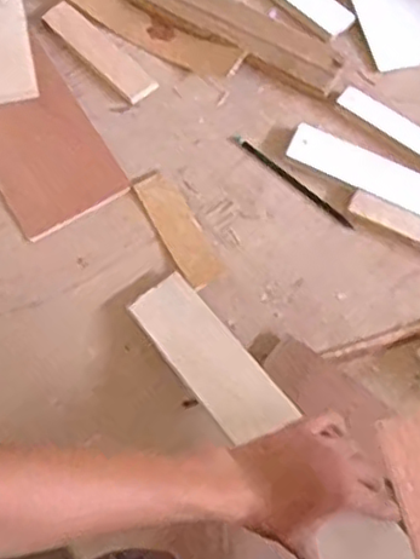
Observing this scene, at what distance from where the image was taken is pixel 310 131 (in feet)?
2.791

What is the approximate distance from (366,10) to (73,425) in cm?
60.8

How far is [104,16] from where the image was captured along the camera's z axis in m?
0.902

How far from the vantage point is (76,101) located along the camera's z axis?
86.4cm

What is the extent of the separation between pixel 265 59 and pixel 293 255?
24.8 cm

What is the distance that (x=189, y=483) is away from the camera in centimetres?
52.8

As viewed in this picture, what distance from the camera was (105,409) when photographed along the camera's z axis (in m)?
0.739

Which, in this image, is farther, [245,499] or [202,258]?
[202,258]

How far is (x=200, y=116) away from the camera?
0.869m

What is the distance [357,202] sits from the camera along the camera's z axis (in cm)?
82.2

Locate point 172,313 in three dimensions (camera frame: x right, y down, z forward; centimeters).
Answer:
(-3.7, 3.3, 73.0)

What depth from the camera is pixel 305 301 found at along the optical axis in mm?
784

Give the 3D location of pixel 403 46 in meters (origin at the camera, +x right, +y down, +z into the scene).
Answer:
(0.238, -0.286, 0.903)

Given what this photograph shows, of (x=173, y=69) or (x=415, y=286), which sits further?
(x=173, y=69)

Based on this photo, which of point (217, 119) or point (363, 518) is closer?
point (363, 518)

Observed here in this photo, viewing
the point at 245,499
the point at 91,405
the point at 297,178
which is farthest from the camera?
the point at 297,178

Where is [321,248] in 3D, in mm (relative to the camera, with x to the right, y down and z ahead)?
(121, -34, 811)

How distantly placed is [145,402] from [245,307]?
14.0 cm

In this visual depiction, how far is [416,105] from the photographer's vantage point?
878mm

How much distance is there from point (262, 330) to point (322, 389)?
0.272 ft

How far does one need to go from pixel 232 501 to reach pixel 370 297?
32.3 centimetres

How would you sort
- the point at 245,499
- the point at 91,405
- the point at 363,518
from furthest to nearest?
the point at 91,405, the point at 363,518, the point at 245,499

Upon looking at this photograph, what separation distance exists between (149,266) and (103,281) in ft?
0.167
